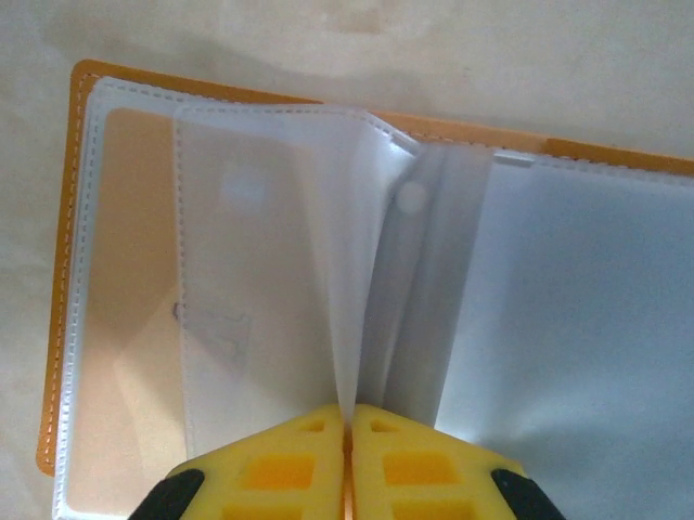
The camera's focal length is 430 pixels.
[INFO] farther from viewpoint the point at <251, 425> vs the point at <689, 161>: the point at <251, 425>
